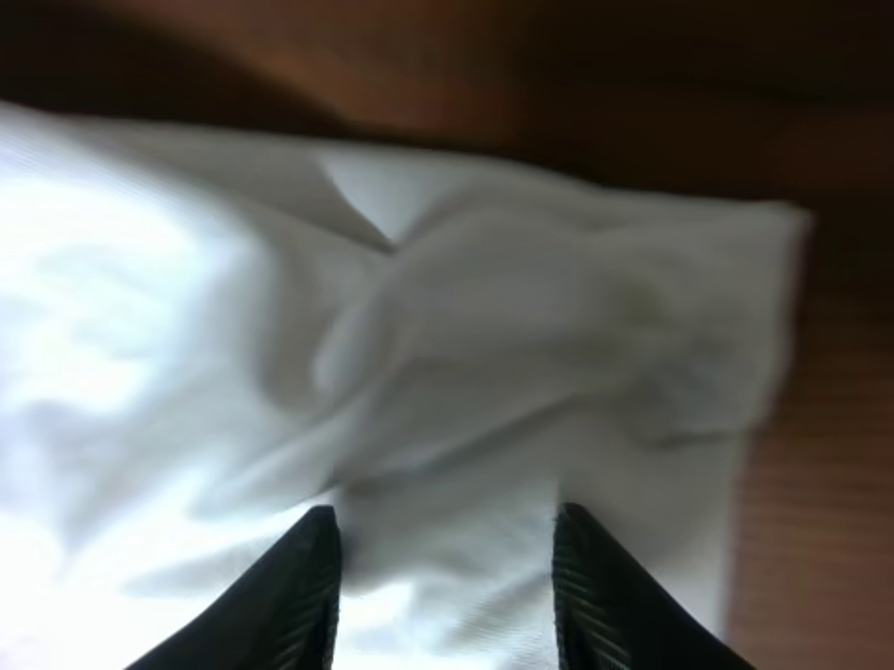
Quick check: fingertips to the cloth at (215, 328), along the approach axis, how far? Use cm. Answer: 2.9 cm
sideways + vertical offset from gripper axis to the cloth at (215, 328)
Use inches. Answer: 1.7 in to the left; 1.0 in up
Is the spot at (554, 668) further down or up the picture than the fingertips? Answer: down
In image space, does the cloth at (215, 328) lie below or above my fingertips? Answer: above
